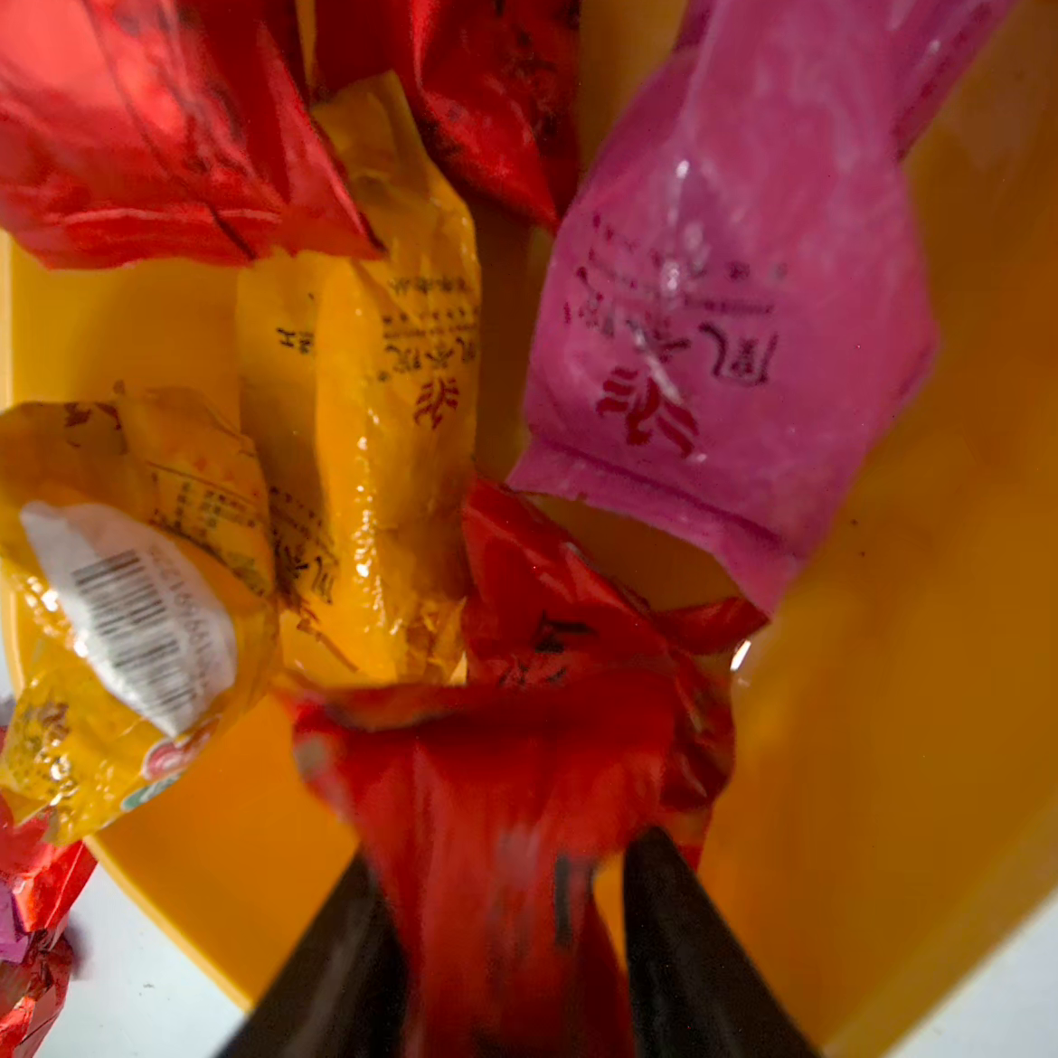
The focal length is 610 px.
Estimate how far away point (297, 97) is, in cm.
6.9
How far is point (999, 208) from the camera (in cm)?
9.5
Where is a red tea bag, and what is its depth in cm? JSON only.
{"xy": [477, 38], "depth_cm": 8.6}
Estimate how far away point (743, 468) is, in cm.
7.9
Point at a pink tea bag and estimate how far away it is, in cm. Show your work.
Position in the image: (737, 332)
Edge pixels: (567, 215), (928, 301)
Size in pixels = √((928 - 567)² + (301 - 215)²) = 371 px
True size ≈ 4.4 cm
Distance from the camera = focal length × true size / size in pixels = 610 × 4.4 / 371 = 7.2 cm
